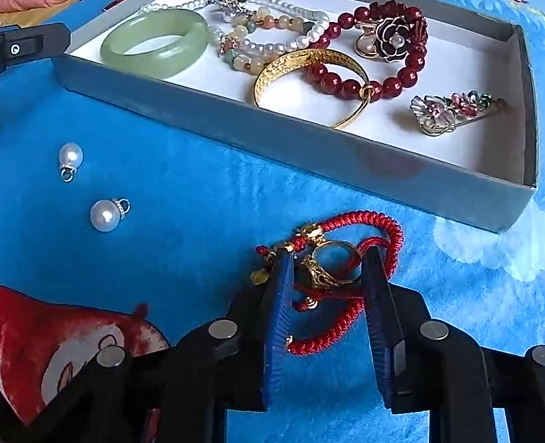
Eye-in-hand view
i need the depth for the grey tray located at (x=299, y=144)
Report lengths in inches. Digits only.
5.9
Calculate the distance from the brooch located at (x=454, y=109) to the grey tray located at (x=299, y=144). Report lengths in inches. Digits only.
3.4
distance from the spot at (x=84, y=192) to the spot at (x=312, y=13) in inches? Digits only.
7.3
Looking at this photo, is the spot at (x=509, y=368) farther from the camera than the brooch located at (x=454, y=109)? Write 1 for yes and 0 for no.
0
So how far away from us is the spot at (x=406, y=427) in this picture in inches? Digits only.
4.0
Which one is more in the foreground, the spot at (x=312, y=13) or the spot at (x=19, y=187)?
spot at (x=19, y=187)
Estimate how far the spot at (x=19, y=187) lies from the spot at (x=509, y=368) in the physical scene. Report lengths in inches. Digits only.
9.0
